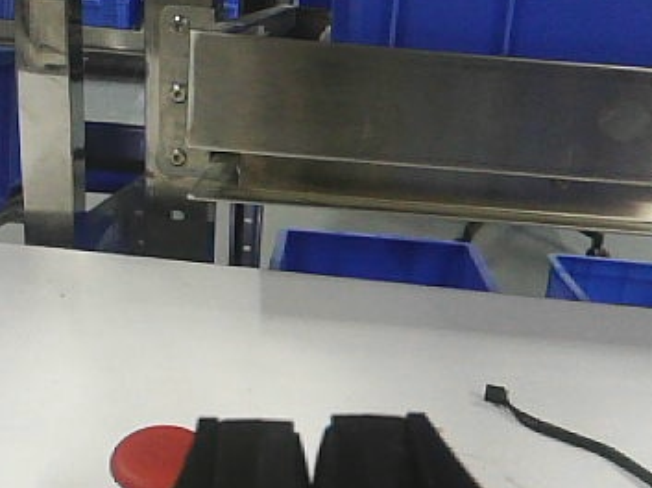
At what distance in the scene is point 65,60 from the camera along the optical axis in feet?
2.091

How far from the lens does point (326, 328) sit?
0.580 metres

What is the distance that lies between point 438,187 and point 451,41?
9.2 cm

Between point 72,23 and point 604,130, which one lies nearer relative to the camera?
point 604,130

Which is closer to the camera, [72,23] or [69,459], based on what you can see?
[69,459]

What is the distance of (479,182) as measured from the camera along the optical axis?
1.889 feet

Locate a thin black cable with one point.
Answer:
(625, 466)

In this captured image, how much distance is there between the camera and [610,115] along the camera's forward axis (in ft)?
1.783

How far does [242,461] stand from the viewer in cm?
9.9

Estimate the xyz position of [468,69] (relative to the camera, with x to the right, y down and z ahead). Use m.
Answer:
(0.083, -0.103, 0.535)

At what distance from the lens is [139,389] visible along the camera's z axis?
0.496m

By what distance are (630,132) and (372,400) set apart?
22.2 cm

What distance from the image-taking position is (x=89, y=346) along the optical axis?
532 millimetres

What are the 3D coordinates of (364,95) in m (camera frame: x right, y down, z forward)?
(0.023, -0.088, 0.540)

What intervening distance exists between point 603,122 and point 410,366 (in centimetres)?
18.5

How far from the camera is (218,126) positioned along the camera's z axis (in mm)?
547

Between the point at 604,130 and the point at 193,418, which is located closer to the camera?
the point at 193,418

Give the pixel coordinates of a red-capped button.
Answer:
(152, 459)

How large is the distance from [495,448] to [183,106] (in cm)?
35.1
